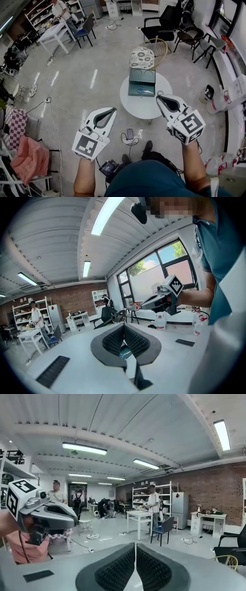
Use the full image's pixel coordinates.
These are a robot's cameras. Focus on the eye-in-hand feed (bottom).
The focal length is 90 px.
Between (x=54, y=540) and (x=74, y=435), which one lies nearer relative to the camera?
(x=74, y=435)

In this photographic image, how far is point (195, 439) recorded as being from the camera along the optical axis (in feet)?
7.119

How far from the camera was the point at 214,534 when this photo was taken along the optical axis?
2.230 meters

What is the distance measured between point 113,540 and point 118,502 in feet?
15.100

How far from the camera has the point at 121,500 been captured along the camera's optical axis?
7487mm

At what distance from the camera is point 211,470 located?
2.840 m

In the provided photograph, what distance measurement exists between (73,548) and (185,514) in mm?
4441

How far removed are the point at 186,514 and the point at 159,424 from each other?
12.572 feet

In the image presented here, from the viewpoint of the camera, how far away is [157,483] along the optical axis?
218.30 inches

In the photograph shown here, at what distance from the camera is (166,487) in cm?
483.7

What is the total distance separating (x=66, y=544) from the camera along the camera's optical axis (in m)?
2.435

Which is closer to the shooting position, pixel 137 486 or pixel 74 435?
pixel 74 435

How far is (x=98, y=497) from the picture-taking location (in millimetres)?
7018

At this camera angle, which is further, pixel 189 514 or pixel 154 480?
pixel 154 480

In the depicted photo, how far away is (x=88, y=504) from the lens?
272.72 inches

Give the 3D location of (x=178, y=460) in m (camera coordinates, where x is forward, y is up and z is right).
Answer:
(3.847, 1.526, 2.584)

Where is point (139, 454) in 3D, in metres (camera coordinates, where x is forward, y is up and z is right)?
(3.282, 1.393, 0.591)

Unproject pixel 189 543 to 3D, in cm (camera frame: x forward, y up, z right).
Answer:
(223.2, -157.7, 203.6)

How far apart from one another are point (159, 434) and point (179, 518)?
3441 millimetres

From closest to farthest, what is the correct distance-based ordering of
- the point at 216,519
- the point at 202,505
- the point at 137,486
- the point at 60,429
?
1. the point at 60,429
2. the point at 216,519
3. the point at 202,505
4. the point at 137,486

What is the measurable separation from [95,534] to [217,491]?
202.23 inches

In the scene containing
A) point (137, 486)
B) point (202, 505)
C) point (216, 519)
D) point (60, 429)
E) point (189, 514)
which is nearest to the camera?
point (60, 429)

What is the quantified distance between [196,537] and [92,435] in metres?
4.769
